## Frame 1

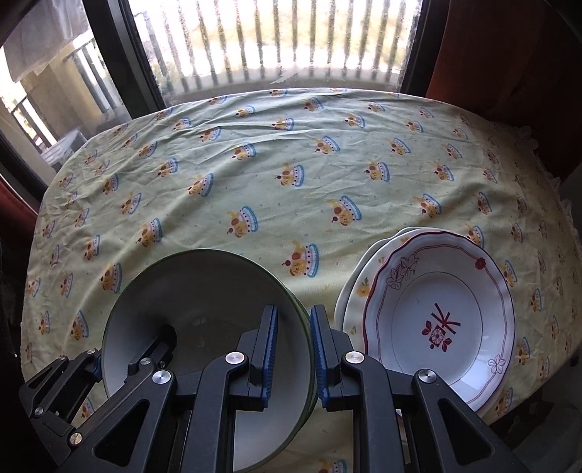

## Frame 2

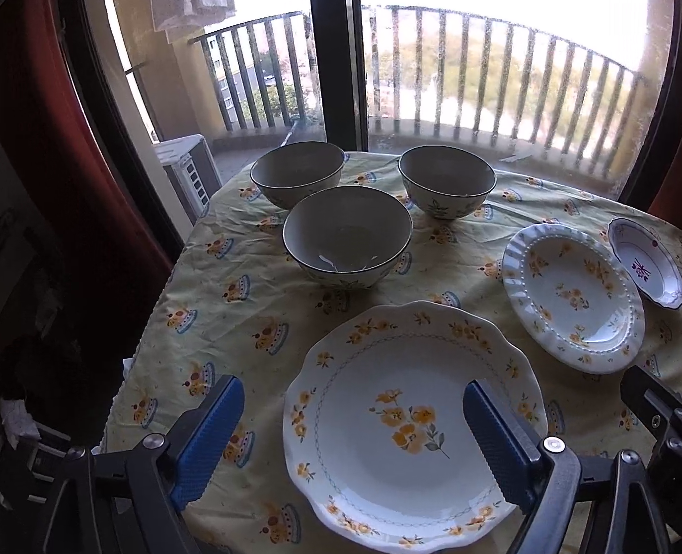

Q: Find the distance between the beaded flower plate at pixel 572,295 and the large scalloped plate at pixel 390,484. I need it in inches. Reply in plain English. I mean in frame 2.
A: The vector from the beaded flower plate at pixel 572,295 to the large scalloped plate at pixel 390,484 has a length of 11.6 inches.
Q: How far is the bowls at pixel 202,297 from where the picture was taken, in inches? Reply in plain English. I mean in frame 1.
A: The bowls at pixel 202,297 lies at roughly 5.3 inches from the camera.
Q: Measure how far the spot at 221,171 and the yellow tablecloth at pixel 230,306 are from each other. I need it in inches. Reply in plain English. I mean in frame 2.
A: Going straight from the spot at 221,171 to the yellow tablecloth at pixel 230,306 covers 78.8 inches.
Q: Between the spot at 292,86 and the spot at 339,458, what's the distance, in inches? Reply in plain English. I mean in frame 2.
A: The vector from the spot at 292,86 to the spot at 339,458 has a length of 90.7 inches.
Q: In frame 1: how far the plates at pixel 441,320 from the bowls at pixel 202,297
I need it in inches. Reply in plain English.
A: Between the plates at pixel 441,320 and the bowls at pixel 202,297, the distance is 8.2 inches.
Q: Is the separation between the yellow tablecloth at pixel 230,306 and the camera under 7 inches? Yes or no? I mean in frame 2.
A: No
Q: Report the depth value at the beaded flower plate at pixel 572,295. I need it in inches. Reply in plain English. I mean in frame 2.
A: The estimated depth of the beaded flower plate at pixel 572,295 from the camera is 11.4 inches.
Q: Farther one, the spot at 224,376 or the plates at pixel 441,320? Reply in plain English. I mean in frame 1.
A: Seen from the camera, of the spot at 224,376 and the plates at pixel 441,320 the further one is the plates at pixel 441,320.
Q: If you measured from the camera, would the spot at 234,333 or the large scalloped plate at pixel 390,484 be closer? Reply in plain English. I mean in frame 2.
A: Of the spot at 234,333 and the large scalloped plate at pixel 390,484, nearest the camera position is the large scalloped plate at pixel 390,484.
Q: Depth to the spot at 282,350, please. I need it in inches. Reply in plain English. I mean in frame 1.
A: From the lens, the spot at 282,350 is about 4.5 inches away.
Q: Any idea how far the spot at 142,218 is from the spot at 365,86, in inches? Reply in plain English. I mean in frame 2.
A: Taking depth into account, the spot at 142,218 and the spot at 365,86 are 39.1 inches apart.
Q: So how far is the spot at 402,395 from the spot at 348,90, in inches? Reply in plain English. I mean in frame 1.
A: Going straight from the spot at 402,395 to the spot at 348,90 covers 19.2 inches.
